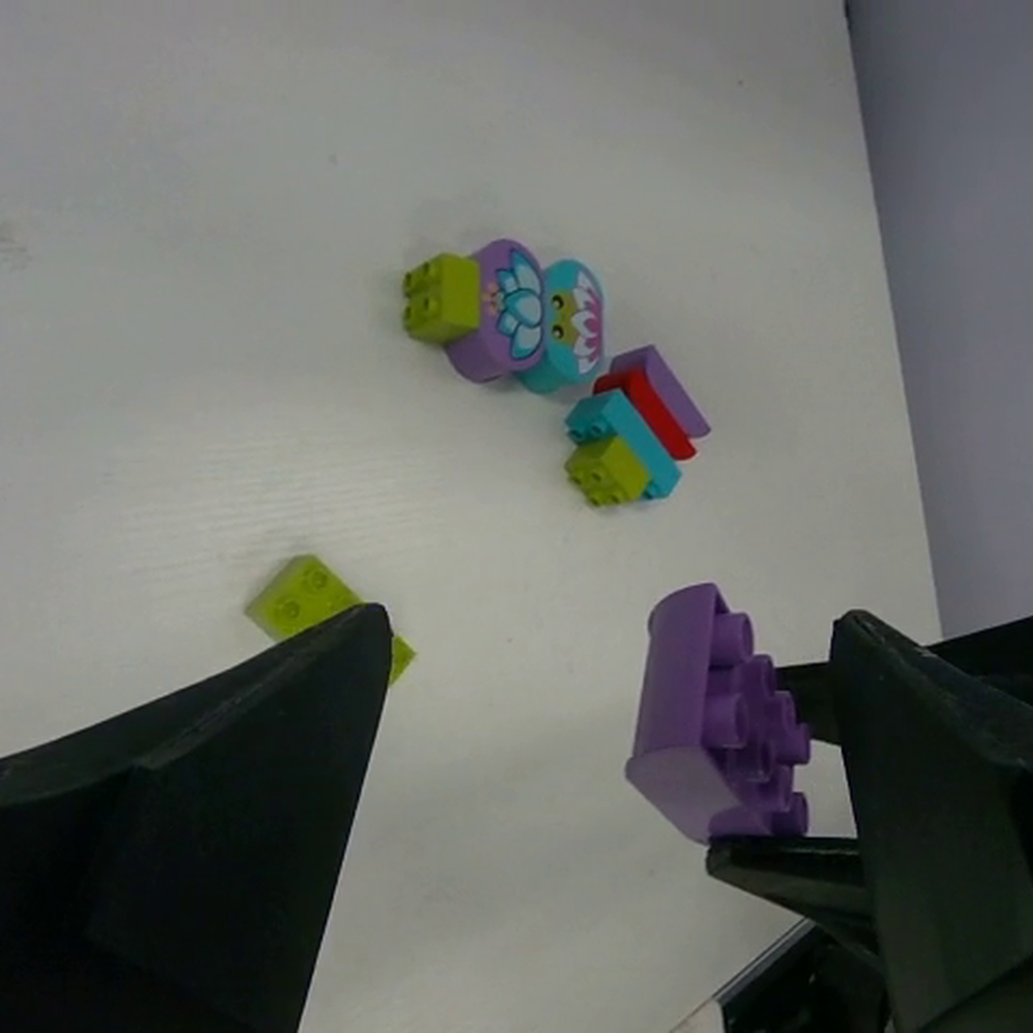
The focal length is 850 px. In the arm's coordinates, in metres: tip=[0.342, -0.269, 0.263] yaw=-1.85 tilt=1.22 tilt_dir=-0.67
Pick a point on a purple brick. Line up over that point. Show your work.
Purple brick: at (722, 741)
Going straight down, the gripper lands at: (168, 647)
Offset right in the picture ≈ 0.010 m
Offset up in the picture ≈ -0.020 m
Picture right, in the arm's axes = (cos(yaw), sin(yaw)) = (cos(-1.85), sin(-1.85)) = (-0.276, -0.961)
Picture up, in the arm's axes = (-sin(yaw), cos(yaw)) = (0.961, -0.276)
Move = offset right × picture right + offset up × picture up = 0.010 × (-0.276, -0.961) + (-0.020) × (0.961, -0.276) = (-0.022, -0.004) m
New position = tip + move = (0.342, -0.269) + (-0.022, -0.004) = (0.320, -0.273) m
Length of the move = √((-0.022)² + (-0.004)²) = 0.022 m
Lined up before the move (within 0.02 m)? 0.022 ≥ 0.02, so no
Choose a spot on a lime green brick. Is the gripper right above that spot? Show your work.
Lime green brick: at (440, 289)
Going straight down, the gripper lands at: (168, 647)
Offset right in the picture ≈ 0.085 m
Offset up in the picture ≈ 0.158 m
Picture right, in the arm's axes = (cos(yaw), sin(yaw)) = (cos(-1.85), sin(-1.85)) = (-0.276, -0.961)
Picture up, in the arm's axes = (-sin(yaw), cos(yaw)) = (0.961, -0.276)
Move = offset right × picture right + offset up × picture up = 0.085 × (-0.276, -0.961) + 0.158 × (0.961, -0.276) = (0.128, -0.125) m
New position = tip + move = (0.342, -0.269) + (0.128, -0.125) = (0.470, -0.394) m
Length of the move = √(0.128² + (-0.125)²) = 0.179 m
Lined up (within 0.02 m)? 0.179 ≥ 0.02, so no
